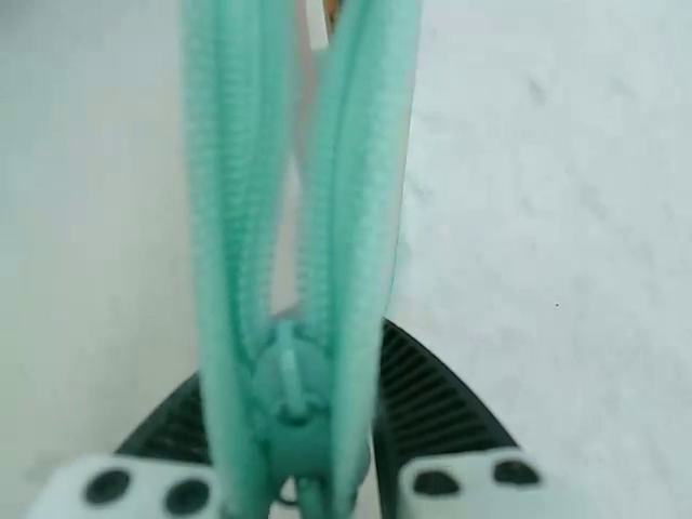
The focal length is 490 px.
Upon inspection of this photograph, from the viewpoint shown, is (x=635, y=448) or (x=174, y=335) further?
(x=174, y=335)

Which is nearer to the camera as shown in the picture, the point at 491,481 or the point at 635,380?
the point at 491,481

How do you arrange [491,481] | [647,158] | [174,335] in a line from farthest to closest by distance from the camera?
1. [174,335]
2. [647,158]
3. [491,481]

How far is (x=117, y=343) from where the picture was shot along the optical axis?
328 mm

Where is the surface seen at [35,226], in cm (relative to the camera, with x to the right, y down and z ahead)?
(-22.9, -2.4, 34.9)

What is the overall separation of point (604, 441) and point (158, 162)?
0.971 ft

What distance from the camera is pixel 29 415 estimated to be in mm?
357

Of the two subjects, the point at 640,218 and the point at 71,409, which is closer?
the point at 640,218

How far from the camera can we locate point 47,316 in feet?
1.14

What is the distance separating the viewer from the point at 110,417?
332mm

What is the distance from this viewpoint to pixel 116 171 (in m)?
0.32

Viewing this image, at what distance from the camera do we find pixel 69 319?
1.118 feet

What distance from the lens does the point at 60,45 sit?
0.34 meters

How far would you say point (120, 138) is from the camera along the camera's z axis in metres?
0.32

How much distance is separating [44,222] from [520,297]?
32.2 cm

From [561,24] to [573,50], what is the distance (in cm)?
1.4

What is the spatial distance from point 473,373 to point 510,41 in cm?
16.7

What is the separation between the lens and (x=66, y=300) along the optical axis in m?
0.34

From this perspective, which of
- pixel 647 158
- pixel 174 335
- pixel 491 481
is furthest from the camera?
pixel 174 335

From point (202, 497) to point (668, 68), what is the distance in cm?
25.1

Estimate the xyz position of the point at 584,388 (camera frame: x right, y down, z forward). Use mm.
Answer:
(109, 61, 233)

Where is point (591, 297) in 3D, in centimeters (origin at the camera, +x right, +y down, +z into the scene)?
(11.2, 1.8, 23.2)

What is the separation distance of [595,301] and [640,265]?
2.5 centimetres
